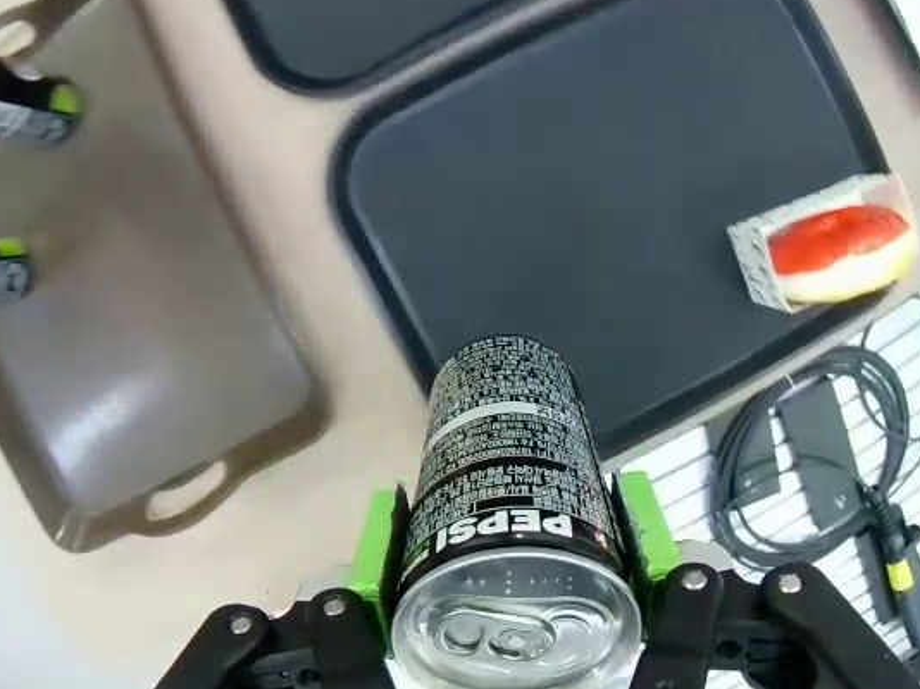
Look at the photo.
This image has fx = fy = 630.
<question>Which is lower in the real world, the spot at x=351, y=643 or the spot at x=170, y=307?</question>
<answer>spot at x=170, y=307</answer>
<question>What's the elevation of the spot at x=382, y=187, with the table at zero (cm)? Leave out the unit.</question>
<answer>0.0</answer>
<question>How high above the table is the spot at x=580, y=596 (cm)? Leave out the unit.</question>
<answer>28.0</answer>
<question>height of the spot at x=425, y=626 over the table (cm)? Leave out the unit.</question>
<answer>28.0</answer>
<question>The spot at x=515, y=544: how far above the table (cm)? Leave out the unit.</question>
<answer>27.8</answer>
